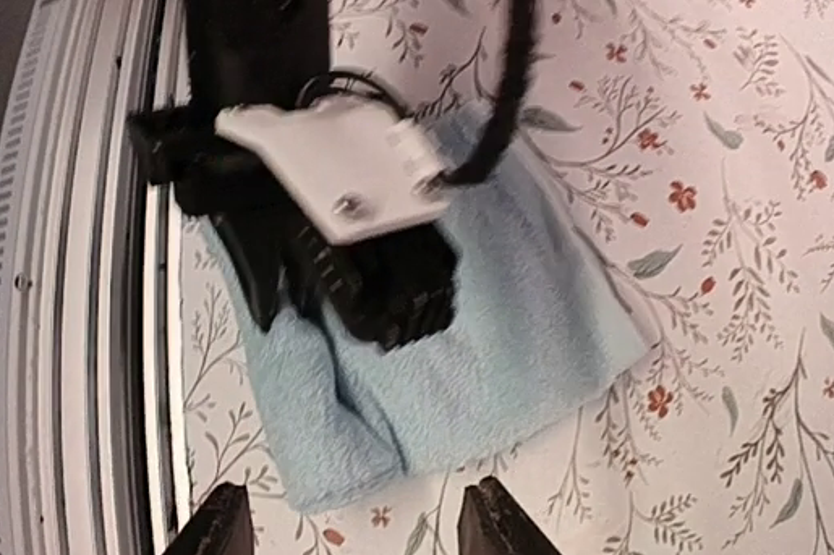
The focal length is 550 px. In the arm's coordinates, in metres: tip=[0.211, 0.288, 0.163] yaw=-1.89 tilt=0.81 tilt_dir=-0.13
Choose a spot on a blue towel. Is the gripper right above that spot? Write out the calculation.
Blue towel: at (358, 416)
Spot straight below the gripper: (421, 451)
Error right in the image: about -0.028 m
Error up in the image: about 0.017 m
Image right, in the arm's axes = (cos(yaw), sin(yaw)) = (cos(-1.89), sin(-1.89)) = (-0.314, -0.949)
Image up, in the arm's axes = (-sin(yaw), cos(yaw)) = (0.949, -0.314)
Move = error right * image right + error up * image up = -0.028 * (-0.314, -0.949) + 0.017 * (0.949, -0.314) = (0.025, 0.021) m
New position = tip + move = (0.211, 0.288) + (0.025, 0.021) = (0.236, 0.309) m
Distance to move = sqrt(0.025^2 + 0.021^2) = 0.033 m
Lined up (within 0.02 m)? 0.033 >= 0.02, so no
